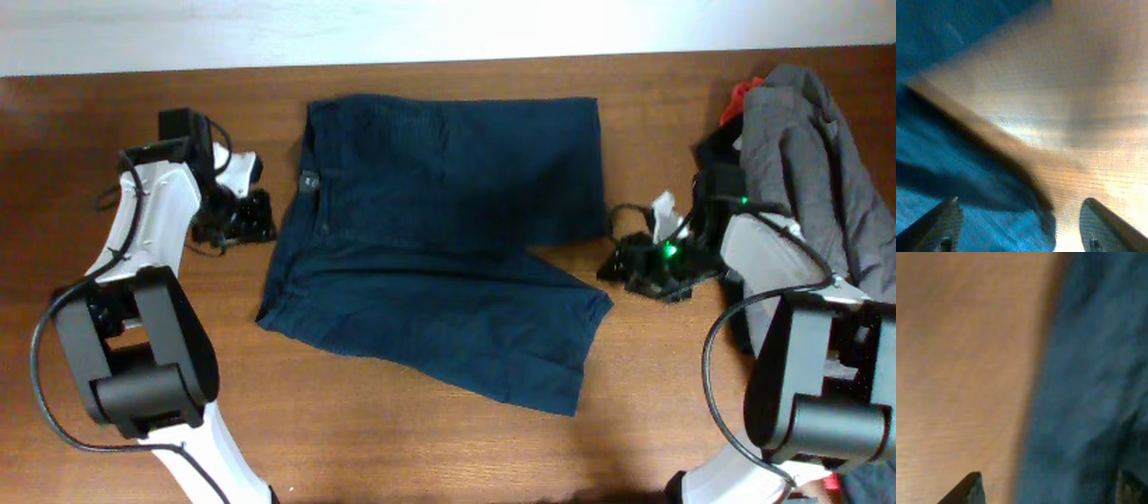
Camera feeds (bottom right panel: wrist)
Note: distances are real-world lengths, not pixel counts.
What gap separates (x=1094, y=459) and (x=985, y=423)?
2.02 inches

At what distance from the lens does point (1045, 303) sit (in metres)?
0.137

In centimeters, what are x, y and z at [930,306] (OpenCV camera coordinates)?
(-3.4, -2.7, 13.2)

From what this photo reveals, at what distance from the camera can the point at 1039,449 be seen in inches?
5.97

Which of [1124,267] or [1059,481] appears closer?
[1124,267]

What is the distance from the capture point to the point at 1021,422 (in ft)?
0.494

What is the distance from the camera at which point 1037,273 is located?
0.133 metres

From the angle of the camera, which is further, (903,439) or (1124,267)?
(903,439)

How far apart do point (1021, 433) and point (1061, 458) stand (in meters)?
0.021

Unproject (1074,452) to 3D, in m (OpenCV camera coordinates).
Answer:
(0.024, 0.033, 0.151)

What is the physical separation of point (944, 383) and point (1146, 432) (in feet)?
0.296

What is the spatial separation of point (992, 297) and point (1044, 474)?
0.266ft

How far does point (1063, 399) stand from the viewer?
0.472 ft

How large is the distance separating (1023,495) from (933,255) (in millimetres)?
109

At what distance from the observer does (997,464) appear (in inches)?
6.12

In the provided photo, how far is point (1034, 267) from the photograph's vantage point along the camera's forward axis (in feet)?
0.433

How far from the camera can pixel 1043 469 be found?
0.154 m

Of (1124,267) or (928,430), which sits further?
(928,430)

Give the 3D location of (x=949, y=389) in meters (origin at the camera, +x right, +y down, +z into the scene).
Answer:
(-0.029, 0.004, 0.142)

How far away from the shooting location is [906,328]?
0.133 m
